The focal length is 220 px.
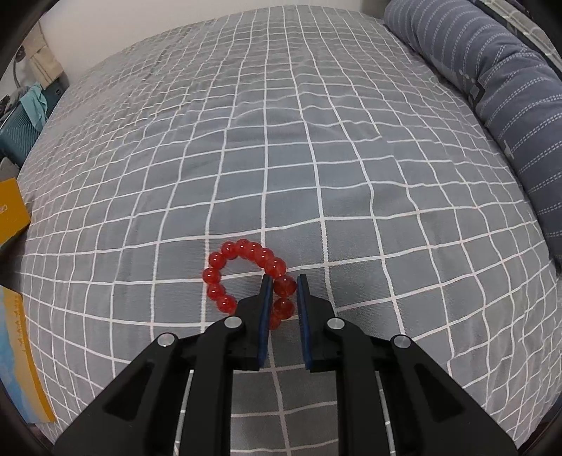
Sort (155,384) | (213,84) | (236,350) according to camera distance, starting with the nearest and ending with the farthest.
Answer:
(155,384) < (236,350) < (213,84)

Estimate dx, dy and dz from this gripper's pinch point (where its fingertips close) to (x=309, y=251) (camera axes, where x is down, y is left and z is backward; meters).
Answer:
(-0.019, -0.017, -0.041)

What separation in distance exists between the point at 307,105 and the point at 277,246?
0.22 meters

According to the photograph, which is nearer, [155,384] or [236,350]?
[155,384]

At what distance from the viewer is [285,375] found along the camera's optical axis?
0.423 ft

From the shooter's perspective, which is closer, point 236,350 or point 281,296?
point 236,350

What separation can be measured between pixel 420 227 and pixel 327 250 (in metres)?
0.10

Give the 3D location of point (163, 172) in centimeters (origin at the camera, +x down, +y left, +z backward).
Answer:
(-6.7, 14.7, -22.3)

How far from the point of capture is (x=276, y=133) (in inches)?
9.63

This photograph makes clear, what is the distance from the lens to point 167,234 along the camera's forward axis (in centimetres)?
18.2

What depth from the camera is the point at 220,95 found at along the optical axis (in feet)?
0.98

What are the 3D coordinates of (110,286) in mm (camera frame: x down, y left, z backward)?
(57, 174, -156)

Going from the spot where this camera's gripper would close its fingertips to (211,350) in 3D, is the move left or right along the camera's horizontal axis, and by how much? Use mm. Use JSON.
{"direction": "left", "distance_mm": 27}

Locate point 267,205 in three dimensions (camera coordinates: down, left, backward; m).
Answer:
(-0.021, 0.017, -0.193)

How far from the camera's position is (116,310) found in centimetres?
14.5

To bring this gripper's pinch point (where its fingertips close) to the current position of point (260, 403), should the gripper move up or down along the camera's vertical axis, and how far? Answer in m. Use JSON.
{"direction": "down", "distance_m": 0.090}

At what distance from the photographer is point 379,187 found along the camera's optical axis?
0.648 feet

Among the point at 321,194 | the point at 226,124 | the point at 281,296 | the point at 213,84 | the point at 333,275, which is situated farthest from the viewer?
the point at 213,84

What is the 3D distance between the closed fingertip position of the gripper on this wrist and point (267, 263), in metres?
0.02

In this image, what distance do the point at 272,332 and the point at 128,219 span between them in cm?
19.3

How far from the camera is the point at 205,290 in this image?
0.16 m

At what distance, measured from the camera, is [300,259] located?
0.17 metres

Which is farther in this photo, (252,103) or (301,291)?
(252,103)

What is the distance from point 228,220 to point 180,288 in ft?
0.24

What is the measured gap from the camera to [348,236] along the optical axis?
0.17 meters

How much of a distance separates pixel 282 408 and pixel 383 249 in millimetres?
151

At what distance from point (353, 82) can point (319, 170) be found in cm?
23.9
